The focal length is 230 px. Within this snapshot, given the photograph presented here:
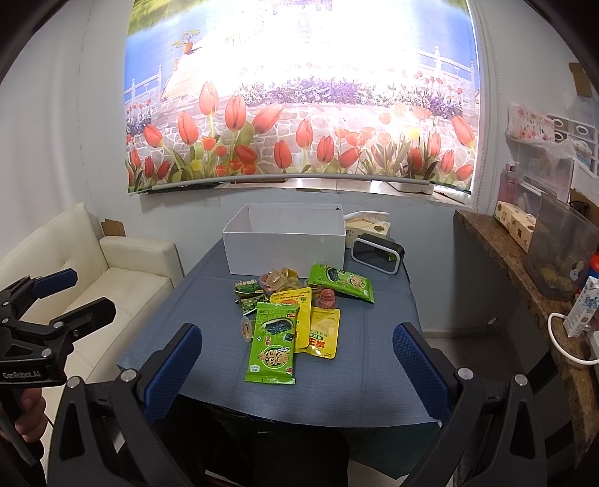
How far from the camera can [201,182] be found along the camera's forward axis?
79.3cm

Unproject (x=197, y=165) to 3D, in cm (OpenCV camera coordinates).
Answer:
(-37.2, -35.5, 76.9)

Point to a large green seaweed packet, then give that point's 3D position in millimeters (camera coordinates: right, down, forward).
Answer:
(275, 343), at (-32, 140, 364)

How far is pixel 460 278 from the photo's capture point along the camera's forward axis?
2.753 ft

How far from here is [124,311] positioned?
2.592ft

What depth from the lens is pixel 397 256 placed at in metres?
0.527

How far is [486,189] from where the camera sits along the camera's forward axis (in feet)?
2.049

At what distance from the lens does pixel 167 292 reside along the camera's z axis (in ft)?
3.321

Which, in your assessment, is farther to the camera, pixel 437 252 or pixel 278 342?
pixel 437 252

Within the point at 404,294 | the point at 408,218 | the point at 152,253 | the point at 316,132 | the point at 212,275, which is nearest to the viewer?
the point at 404,294

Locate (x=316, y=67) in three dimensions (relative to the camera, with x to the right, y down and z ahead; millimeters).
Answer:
(67, -609, 544)

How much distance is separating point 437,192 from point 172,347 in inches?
39.58

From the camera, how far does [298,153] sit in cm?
72.1

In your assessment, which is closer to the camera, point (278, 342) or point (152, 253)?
point (278, 342)

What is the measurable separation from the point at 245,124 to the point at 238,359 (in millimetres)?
710

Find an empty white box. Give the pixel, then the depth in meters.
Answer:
(285,240), 0.511 meters

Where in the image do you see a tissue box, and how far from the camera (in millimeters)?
(368, 227), 627 millimeters

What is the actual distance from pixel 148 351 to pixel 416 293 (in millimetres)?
1011

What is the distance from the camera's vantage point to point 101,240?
1.070m

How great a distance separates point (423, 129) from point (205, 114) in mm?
767
